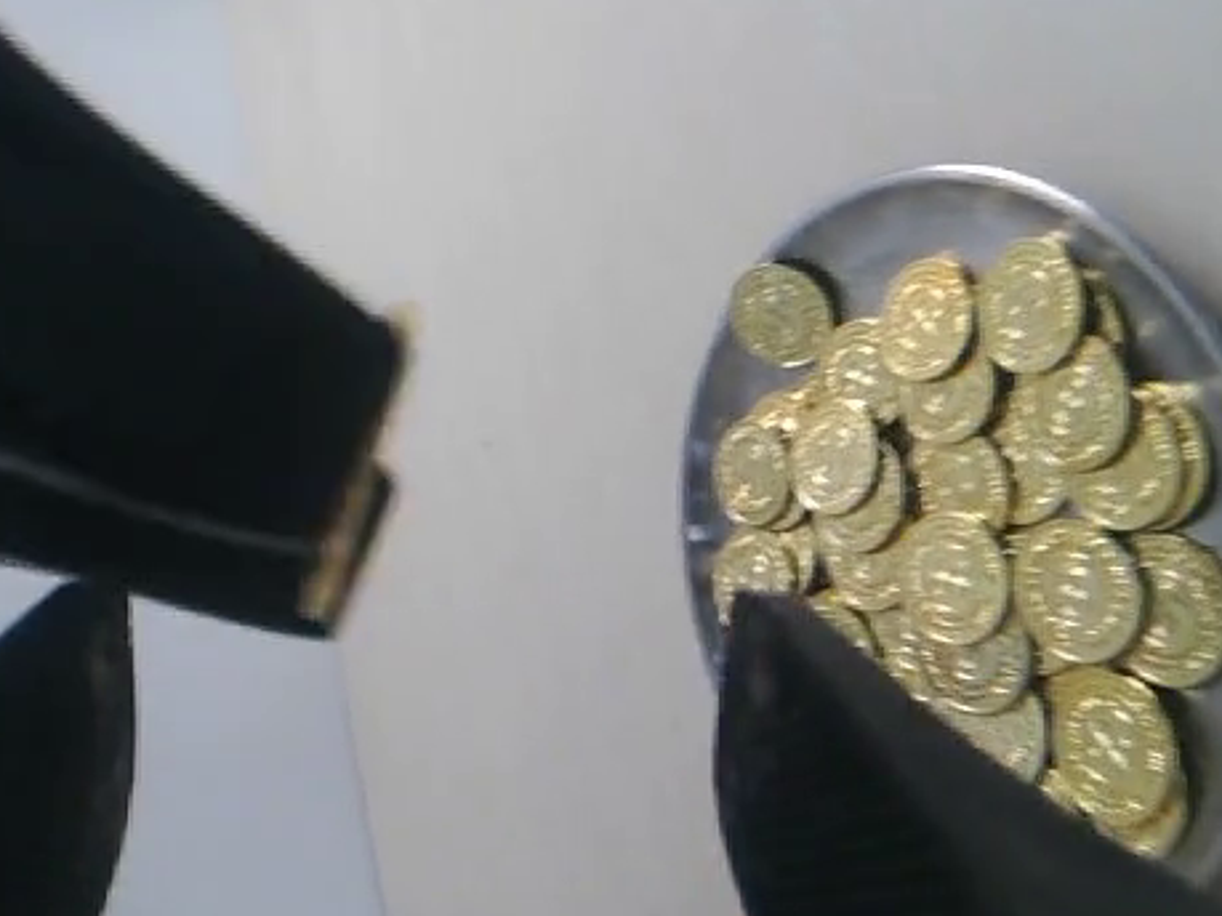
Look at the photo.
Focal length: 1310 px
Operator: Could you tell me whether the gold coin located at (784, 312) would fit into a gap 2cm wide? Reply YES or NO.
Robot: NO
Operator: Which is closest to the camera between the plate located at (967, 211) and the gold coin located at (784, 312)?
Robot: The plate
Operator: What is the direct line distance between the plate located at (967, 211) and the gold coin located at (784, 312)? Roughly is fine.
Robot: 0.07m
